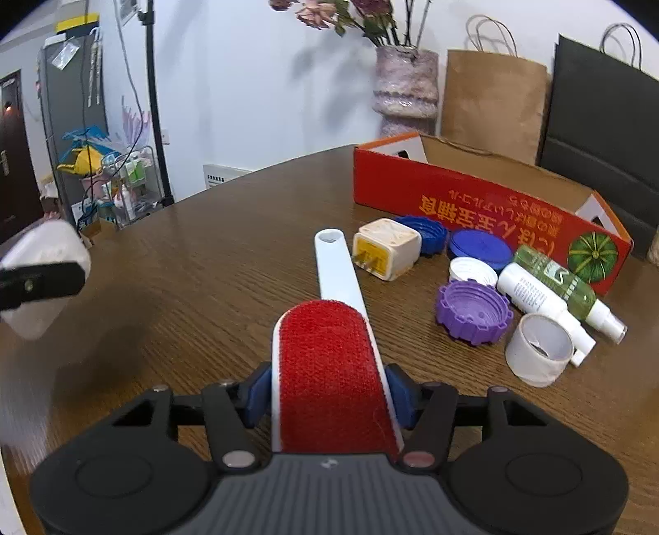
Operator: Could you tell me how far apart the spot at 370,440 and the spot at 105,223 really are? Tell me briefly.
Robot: My estimate is 219.7 centimeters.
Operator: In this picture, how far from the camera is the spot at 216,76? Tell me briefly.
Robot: About 85.9 centimeters from the camera.
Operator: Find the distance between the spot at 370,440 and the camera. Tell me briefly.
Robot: Estimated at 9.8 centimeters.
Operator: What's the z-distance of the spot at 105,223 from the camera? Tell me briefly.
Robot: It's roughly 158.9 centimeters from the lens.
